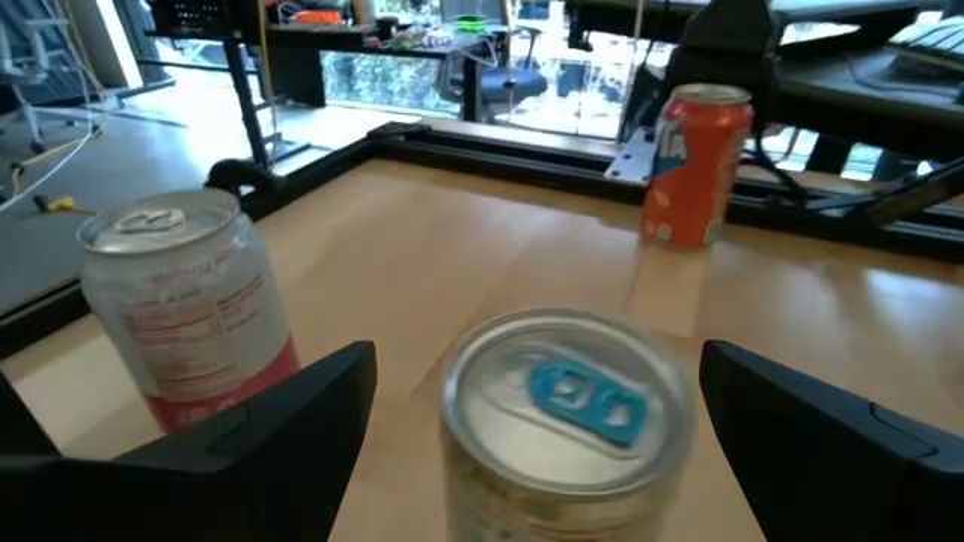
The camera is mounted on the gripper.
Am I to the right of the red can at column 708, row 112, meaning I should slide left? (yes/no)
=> No.
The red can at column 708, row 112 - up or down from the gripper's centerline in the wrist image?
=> up
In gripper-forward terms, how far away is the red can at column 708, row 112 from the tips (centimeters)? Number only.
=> 27.2
